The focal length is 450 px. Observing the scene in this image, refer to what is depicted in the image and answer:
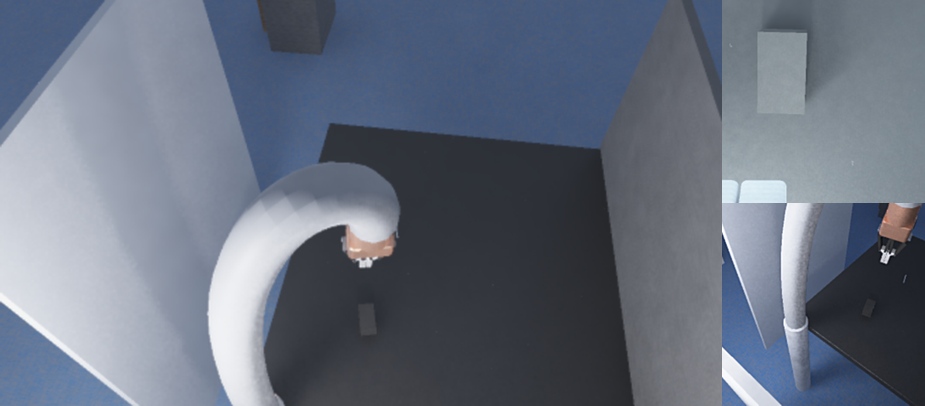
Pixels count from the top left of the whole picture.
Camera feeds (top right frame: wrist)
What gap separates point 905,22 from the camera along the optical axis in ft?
1.151

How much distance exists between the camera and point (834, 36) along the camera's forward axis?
35.1 centimetres

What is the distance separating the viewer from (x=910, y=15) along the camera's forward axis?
0.350 m

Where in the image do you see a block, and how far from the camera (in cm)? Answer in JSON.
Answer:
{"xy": [781, 71], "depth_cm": 32.0}

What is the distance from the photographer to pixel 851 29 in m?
0.350

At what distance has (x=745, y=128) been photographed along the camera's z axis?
1.197 ft

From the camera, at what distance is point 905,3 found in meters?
0.348

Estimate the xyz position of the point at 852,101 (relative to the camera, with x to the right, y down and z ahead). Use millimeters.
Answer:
(23, 0, 363)

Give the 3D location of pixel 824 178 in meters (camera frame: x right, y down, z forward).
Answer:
(0.001, 0.064, 0.377)

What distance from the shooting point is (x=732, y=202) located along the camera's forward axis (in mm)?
94

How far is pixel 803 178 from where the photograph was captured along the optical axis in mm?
376
